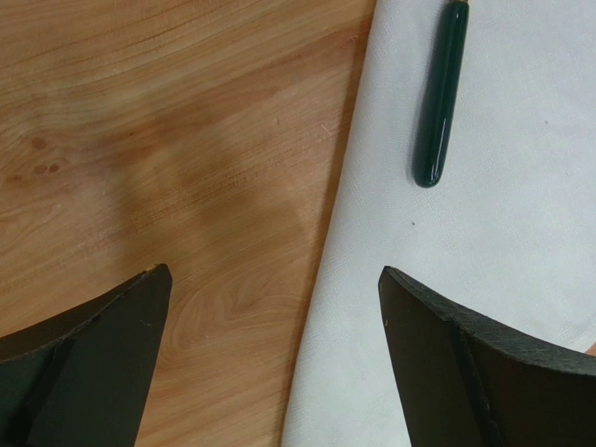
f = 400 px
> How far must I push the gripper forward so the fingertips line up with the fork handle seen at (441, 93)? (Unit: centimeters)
approx. 9 centimeters
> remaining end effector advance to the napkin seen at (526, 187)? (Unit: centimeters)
approx. 8 centimeters
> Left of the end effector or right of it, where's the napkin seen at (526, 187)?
right
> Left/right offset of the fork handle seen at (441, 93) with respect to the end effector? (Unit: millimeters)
right: 77 millimeters
